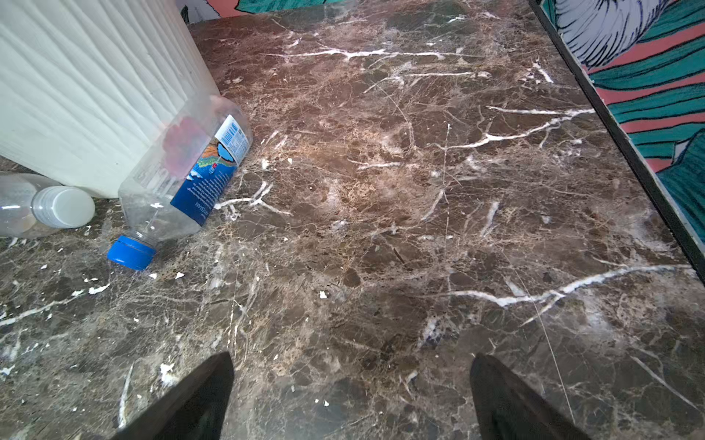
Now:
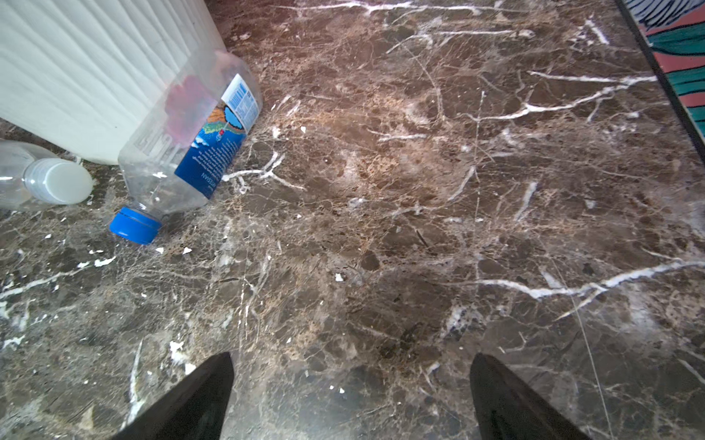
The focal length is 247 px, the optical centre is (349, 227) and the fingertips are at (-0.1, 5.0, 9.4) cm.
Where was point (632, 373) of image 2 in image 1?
[591, 372]
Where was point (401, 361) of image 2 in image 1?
[382, 372]
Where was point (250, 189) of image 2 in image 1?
[240, 216]
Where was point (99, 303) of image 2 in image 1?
[91, 329]
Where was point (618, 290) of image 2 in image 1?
[575, 296]
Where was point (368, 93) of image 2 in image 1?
[348, 128]
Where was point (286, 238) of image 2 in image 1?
[274, 260]
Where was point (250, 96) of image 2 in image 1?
[241, 133]
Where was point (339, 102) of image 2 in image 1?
[322, 135]
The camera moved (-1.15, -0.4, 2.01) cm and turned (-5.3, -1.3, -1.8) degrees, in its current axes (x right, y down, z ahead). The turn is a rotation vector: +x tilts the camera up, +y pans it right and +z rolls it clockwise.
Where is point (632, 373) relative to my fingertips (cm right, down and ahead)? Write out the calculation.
Same point in image 1: (591, 372)
Lens distortion: small
With the camera's turn undone = (591, 372) rotated by (5.3, 1.3, 1.8) degrees = (585, 353)
Parallax in x = 585 - 632 = -47 px
Pixels from centre = 585 - 349 = 236 px
Depth = (focal length · move right - pixels from centre · move ahead) / parallax = (247 · (-1.15) - 236 · 2.01) / (-47) = (-284.05 - 474.36) / (-47) = -758.41 / (-47) = 16.1 cm
Right of the camera ≈ 18.6 cm
Down from the camera ≈ 8.9 cm
Offset = (right, down, depth) - fingertips = (18.6, 8.9, 16.1) - (-0.1, 5.0, 9.4) = (18.7, 3.9, 6.7) cm
Between the fingers? no
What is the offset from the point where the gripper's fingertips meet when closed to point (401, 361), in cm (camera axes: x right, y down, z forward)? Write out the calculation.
Same point in image 1: (382, 372)
Lens distortion: small
With the camera's turn undone = (382, 372) rotated by (5.3, 1.3, 1.8) degrees = (382, 344)
Parallax in x = 382 - 401 = -19 px
Pixels from centre = 382 - 349 = 33 px
Depth = (focal length · move right - pixels from centre · move ahead) / parallax = (247 · (-1.15) - 33 · 2.01) / (-19) = (-284.05 - 66.33) / (-19) = -350.38 / (-19) = 18.4 cm
Right of the camera ≈ 3.9 cm
Down from the camera ≈ 9.3 cm
Offset = (right, down, depth) - fingertips = (3.9, 9.3, 18.4) - (-0.1, 5.0, 9.4) = (4.0, 4.3, 9.0) cm
Between the fingers? no
